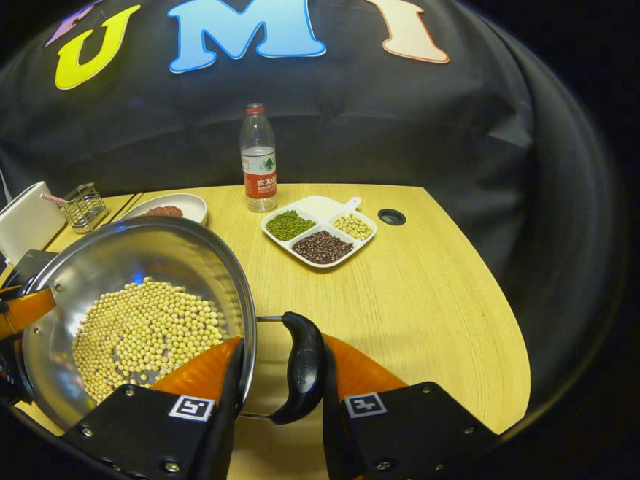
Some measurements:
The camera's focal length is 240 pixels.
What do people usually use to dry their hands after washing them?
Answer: A towel
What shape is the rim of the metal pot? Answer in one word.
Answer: Round
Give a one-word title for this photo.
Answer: Cooking
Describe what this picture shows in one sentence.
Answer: Orange and black grippers hold a steel pot of pale beans by its black handle over a wooden table, with a plastic bottle and a divided white dish of beans behind it.
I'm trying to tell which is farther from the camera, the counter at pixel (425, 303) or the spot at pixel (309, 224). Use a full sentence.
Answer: Seen from the camera, of the counter at pixel (425, 303) and the spot at pixel (309, 224) the further one is the spot at pixel (309, 224).
